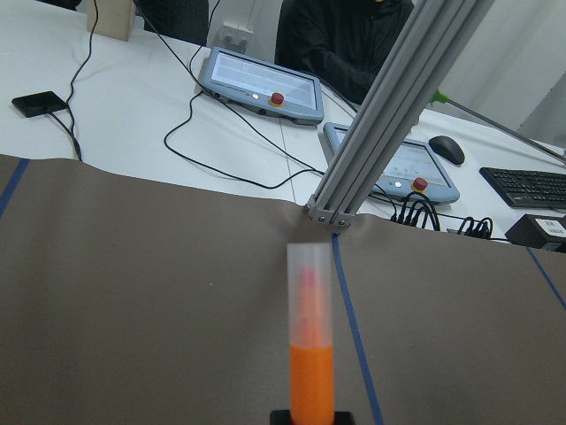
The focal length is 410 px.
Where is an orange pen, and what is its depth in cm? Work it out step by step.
Pixel: (307, 258)
Endpoints: (290, 334), (331, 333)
Span in the image = √((331 − 290)² + (334 − 333)²) = 41 px
Actual span ≈ 1.4 cm
Depth = focal length × actual span ÷ span in the image = 410 × 1.4 ÷ 41 = 14.0 cm
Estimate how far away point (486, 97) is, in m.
2.35
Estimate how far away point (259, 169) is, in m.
0.81
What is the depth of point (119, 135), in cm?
74.5
